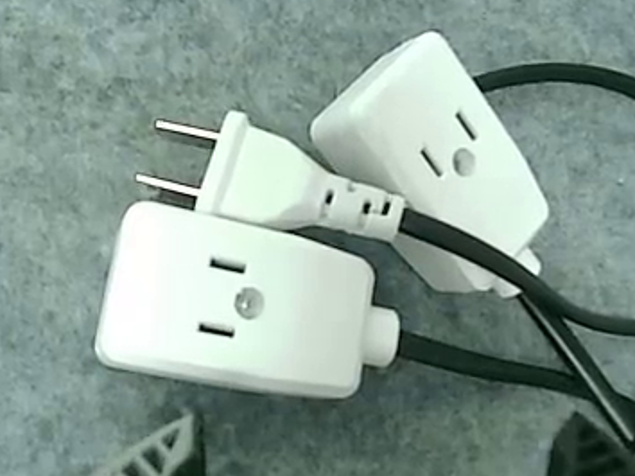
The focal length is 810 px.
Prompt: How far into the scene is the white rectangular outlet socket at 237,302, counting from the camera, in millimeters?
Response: 149 millimeters

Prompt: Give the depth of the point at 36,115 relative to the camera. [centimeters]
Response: 16.6 centimeters

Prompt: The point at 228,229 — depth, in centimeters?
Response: 15.1 centimeters

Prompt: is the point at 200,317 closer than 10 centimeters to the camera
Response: no

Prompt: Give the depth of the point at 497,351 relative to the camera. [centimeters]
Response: 18.4 centimeters

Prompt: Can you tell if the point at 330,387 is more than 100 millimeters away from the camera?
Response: yes

